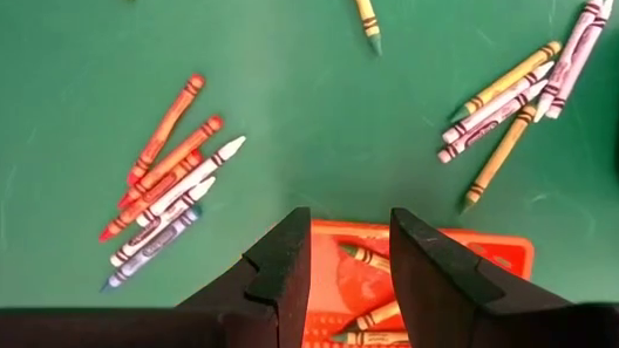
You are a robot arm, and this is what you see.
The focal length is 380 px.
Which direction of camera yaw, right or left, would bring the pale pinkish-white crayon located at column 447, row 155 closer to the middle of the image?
right
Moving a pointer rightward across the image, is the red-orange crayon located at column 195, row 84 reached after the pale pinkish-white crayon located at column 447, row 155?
no
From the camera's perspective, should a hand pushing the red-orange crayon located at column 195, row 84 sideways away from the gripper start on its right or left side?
right
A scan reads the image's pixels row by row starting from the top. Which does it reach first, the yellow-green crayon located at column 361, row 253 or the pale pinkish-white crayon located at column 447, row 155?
the pale pinkish-white crayon
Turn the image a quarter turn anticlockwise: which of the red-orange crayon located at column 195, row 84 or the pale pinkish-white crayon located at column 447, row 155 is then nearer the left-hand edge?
the red-orange crayon
